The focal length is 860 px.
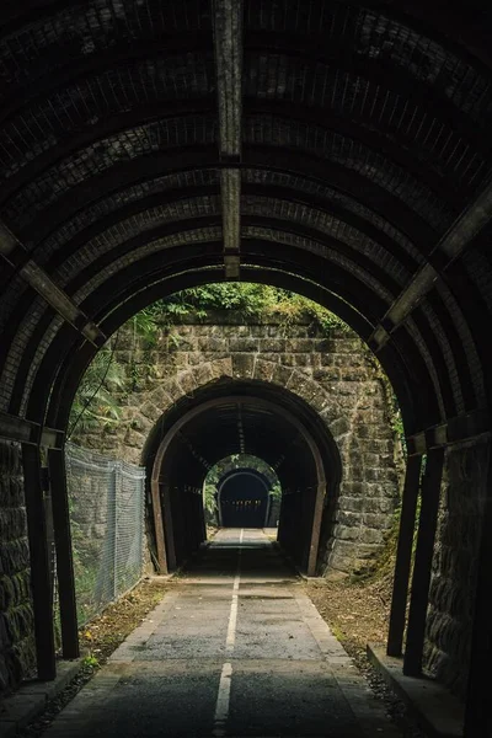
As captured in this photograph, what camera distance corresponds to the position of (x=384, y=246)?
6.81 meters

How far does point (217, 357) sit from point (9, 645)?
9.97 metres

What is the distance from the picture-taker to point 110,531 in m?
13.3

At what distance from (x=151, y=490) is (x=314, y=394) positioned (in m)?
4.08

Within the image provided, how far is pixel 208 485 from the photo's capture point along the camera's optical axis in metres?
46.8

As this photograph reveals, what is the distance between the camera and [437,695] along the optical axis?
668cm

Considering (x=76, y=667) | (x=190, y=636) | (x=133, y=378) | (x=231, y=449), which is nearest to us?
(x=76, y=667)

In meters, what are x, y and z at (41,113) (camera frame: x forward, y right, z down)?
(5.19, -1.23, -1.54)

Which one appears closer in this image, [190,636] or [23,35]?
[23,35]

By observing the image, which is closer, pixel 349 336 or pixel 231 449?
pixel 349 336

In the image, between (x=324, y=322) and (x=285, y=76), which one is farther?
(x=324, y=322)

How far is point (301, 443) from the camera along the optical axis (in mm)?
21812

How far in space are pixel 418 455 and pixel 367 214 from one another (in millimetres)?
2676

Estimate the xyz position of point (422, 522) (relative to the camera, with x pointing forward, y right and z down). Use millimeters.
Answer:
(7691, 1578, 1369)

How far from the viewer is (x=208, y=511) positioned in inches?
1927

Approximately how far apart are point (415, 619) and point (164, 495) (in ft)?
39.7

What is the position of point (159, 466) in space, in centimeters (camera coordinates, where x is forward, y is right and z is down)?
(1809, -182, 206)

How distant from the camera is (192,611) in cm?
1275

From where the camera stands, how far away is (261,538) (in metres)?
41.6

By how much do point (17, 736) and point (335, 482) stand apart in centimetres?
1212

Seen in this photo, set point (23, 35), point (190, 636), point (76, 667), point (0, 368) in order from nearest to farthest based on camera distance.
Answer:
point (23, 35)
point (0, 368)
point (76, 667)
point (190, 636)

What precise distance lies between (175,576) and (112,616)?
6.27 metres

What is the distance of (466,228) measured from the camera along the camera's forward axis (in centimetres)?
515
